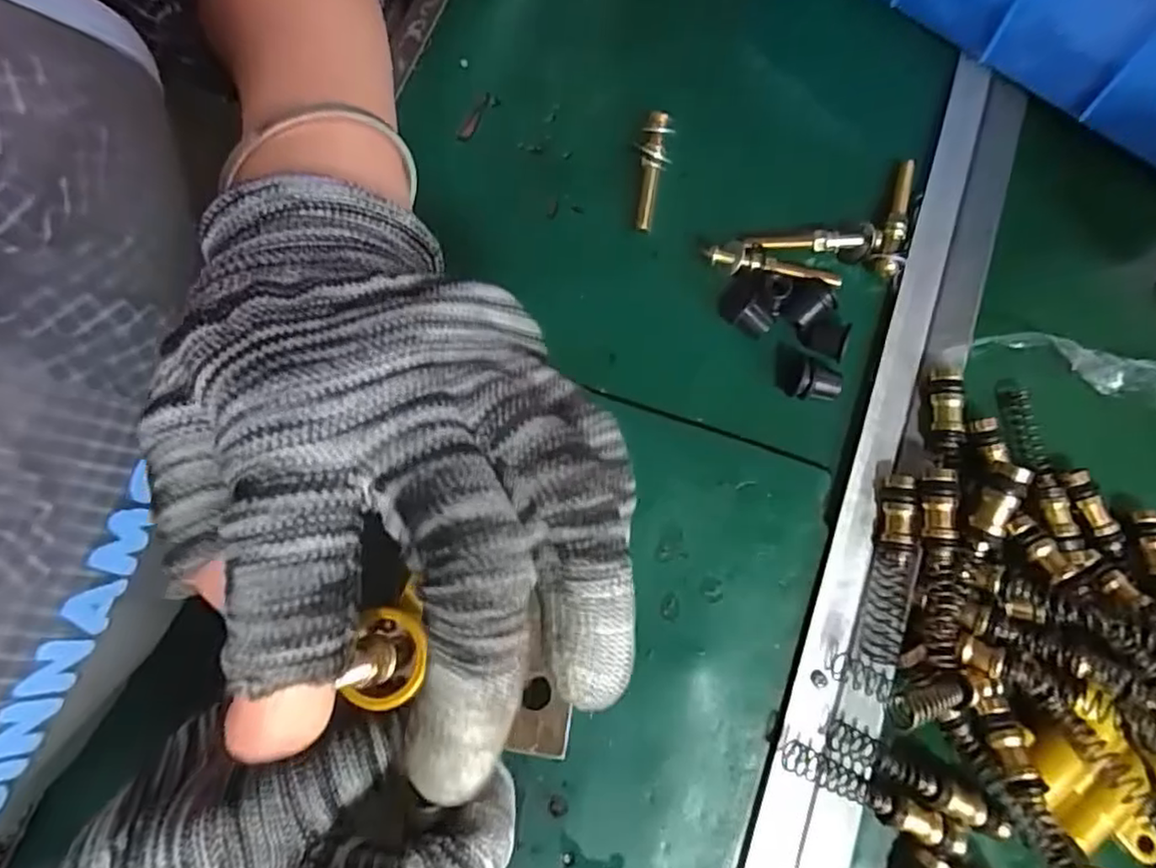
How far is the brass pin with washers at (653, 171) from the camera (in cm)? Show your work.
Opposite edges: (661, 110), (638, 232)
Physical size ≈ 6.1 cm
Size in pixels = √((661 − 638)² + (232 − 110)²) = 124 px
Focal length ≈ 650 px
Distance from the camera = focal length × physical size / size in pixels = 650 × 6.1 / 124 = 32.0 cm
